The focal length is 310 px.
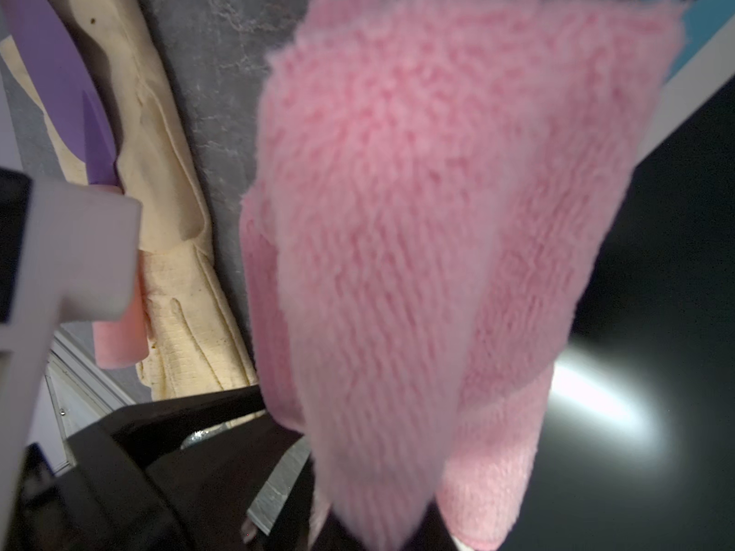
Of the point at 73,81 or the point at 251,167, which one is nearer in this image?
the point at 251,167

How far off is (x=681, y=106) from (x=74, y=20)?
250 millimetres

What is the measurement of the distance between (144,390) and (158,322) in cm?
11.3

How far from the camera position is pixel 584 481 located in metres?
0.108

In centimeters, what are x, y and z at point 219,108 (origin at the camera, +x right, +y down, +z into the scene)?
(-6.4, -6.8, 13.6)

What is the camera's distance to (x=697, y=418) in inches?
3.38

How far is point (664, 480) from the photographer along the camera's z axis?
0.313ft

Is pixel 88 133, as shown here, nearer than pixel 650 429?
No

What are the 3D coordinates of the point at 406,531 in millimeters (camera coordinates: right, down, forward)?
(8, 50, 66)

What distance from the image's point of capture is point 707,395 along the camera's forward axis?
83mm

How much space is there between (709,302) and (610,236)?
0.028 meters

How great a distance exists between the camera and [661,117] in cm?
7.2

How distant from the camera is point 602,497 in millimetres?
107

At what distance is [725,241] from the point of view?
2.86 inches

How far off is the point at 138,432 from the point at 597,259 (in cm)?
14.9

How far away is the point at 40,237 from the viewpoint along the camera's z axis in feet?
0.202

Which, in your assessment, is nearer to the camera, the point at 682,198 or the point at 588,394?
the point at 682,198
